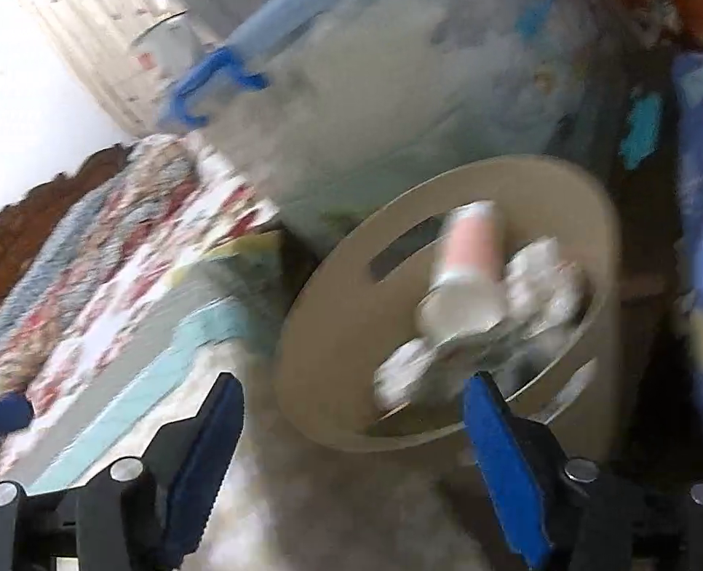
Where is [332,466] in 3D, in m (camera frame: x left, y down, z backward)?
(0.010, 0.094, -0.220)

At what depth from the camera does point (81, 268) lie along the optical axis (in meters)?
1.51

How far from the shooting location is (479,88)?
0.31m

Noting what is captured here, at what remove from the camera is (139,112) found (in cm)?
202.4

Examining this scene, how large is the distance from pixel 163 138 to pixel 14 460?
1625mm

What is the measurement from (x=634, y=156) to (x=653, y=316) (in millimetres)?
259

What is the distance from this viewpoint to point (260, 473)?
20.8cm

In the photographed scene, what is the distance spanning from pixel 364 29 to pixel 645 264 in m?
0.35

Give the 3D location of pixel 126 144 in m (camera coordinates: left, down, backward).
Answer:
(1.315, -0.820, -2.302)

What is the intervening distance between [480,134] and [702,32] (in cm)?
67.9

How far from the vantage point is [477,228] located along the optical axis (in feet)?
0.99

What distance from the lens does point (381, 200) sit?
1.447 feet

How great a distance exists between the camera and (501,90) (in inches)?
12.52

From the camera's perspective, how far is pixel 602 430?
0.814ft

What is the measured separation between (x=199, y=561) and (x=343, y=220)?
0.40 m

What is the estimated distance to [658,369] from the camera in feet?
1.05

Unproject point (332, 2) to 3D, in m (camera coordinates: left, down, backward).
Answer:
(0.013, -0.196, -0.267)

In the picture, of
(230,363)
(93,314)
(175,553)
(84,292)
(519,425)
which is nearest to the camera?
(175,553)

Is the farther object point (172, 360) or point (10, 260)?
point (10, 260)

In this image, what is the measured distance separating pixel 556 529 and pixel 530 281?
0.22 m

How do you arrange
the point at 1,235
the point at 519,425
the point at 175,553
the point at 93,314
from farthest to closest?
the point at 1,235
the point at 93,314
the point at 519,425
the point at 175,553

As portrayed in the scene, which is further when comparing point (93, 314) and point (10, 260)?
point (10, 260)

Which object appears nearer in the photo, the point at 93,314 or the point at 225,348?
the point at 225,348
